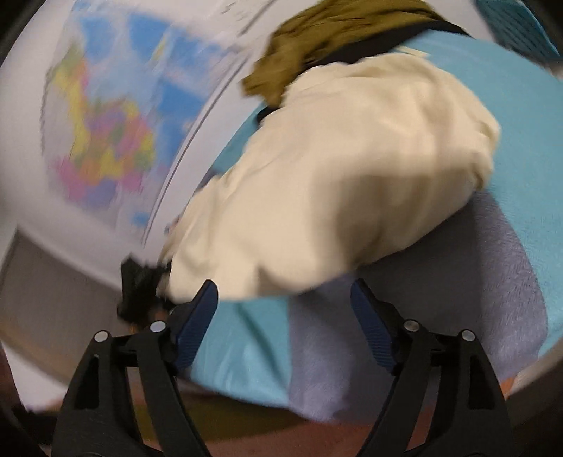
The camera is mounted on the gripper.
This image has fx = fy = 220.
Between pixel (233, 375) and pixel (222, 156), the one lying at greater depth is pixel (222, 156).
Pixel (116, 229) appears at a camera distance of 80.6 cm.
Pixel (119, 256) sits 100.4 cm from the camera.
The camera sees pixel (377, 340) at a depth of 7.4 cm.
